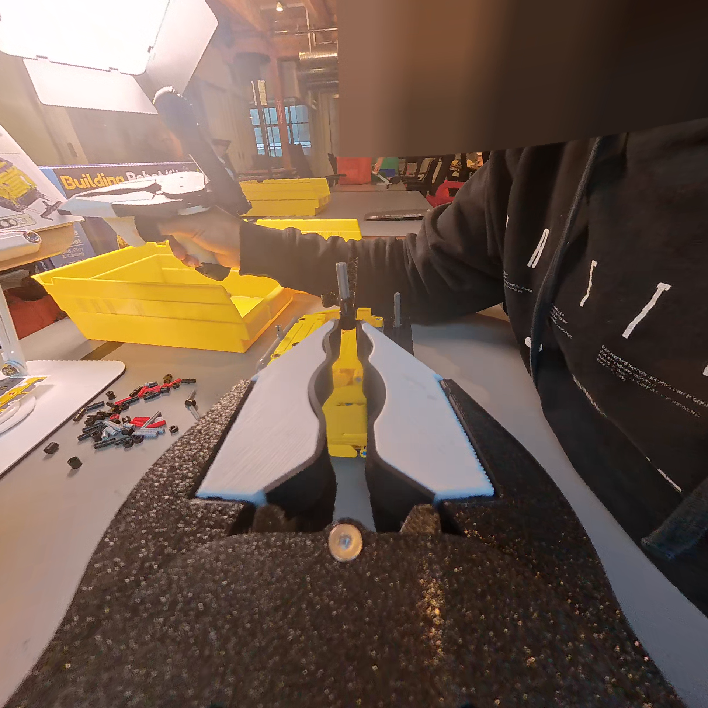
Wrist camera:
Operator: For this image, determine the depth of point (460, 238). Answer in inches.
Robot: Somewhere near 14.7 inches.
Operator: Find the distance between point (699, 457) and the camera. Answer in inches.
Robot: Estimated at 6.5 inches.
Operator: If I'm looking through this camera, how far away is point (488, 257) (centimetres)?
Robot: Close to 37.8 centimetres.
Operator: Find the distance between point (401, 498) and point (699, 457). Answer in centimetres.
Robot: Best guess: 20.4 centimetres.
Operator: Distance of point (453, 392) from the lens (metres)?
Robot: I'd say 0.092 metres.
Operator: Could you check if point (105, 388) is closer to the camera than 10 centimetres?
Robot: No.
